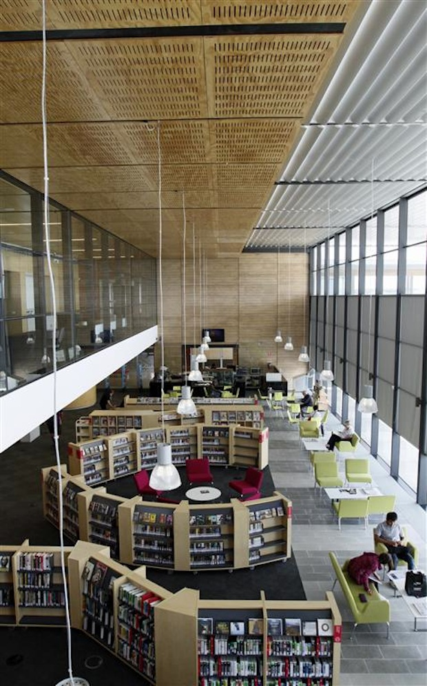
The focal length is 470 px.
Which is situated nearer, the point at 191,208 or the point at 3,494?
the point at 191,208

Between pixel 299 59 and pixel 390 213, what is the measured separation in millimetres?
10026

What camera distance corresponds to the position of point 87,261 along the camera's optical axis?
10.8 metres

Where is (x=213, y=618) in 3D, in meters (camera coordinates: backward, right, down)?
(-5.21, 0.00, 3.04)

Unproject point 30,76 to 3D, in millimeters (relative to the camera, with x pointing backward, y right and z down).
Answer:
(-3332, -1293, -1887)

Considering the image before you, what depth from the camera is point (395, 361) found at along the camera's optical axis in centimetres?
1077

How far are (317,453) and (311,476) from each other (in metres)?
0.90

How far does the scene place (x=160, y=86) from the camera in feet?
11.5

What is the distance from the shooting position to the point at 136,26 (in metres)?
2.71

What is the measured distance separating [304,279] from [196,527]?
16390 millimetres

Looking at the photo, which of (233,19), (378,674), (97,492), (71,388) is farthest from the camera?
(97,492)

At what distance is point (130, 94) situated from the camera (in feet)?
12.0

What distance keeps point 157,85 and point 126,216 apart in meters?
6.82

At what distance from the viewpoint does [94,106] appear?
3916mm

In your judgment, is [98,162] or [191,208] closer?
[98,162]

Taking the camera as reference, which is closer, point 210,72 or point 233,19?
point 233,19

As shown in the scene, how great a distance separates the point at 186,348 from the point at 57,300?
13.9 metres

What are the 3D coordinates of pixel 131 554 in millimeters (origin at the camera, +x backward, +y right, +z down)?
(-7922, -1384, 3560)

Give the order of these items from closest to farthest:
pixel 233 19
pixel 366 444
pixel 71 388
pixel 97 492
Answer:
pixel 233 19
pixel 71 388
pixel 97 492
pixel 366 444

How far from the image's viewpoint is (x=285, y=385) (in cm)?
2050

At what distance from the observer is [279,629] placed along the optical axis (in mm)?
5180

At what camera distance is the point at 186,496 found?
10.1 meters

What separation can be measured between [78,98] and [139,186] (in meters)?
3.37
